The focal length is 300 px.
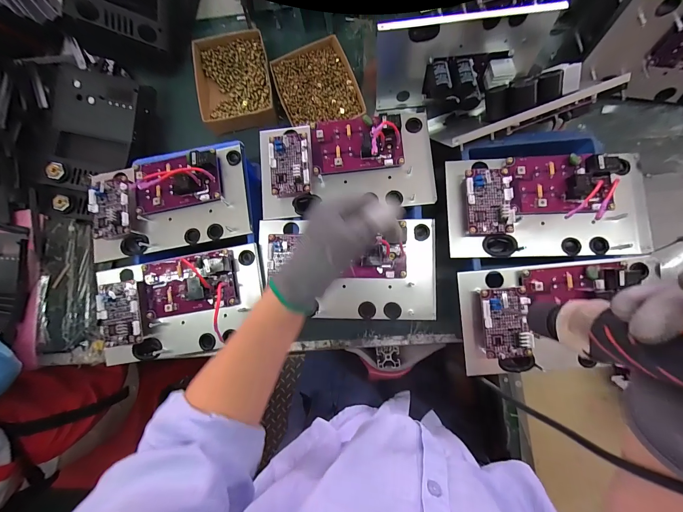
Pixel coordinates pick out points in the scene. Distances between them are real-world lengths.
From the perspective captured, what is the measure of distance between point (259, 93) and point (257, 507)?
24.68 inches

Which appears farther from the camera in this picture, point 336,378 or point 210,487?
point 336,378

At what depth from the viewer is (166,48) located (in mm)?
594

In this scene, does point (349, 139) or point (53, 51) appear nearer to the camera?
point (349, 139)

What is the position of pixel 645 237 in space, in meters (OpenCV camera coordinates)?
(0.417, -0.026, 0.412)

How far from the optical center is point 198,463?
0.238m

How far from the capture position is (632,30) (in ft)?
1.468

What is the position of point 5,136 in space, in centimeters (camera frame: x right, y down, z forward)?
(-68.4, -24.4, 61.0)

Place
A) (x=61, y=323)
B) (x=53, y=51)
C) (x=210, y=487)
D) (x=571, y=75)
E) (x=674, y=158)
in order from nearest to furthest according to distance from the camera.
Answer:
(x=210, y=487), (x=571, y=75), (x=674, y=158), (x=61, y=323), (x=53, y=51)

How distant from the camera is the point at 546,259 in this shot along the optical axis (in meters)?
0.427

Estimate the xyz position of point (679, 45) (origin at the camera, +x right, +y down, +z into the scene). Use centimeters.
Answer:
(50.0, -31.2, 44.3)

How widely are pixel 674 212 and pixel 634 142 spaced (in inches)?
5.47

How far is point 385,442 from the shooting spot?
0.304 m

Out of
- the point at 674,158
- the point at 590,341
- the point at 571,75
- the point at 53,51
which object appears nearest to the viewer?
the point at 590,341

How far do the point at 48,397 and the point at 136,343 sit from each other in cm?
45.8

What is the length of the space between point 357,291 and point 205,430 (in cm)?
25.4

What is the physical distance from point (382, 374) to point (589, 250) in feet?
1.236

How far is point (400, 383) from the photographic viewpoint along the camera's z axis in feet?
2.818

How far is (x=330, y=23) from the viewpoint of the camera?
0.585 meters

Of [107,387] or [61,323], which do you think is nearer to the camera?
[61,323]

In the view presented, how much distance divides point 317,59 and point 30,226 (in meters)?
0.670

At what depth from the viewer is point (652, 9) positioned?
0.419m

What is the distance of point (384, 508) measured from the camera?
239mm
